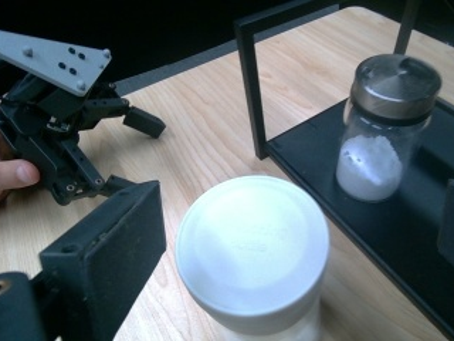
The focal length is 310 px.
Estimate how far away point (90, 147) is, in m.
0.342
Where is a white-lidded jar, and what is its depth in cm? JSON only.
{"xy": [254, 249], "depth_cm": 10.6}
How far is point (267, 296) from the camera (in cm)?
9.7
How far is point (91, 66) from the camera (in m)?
0.237
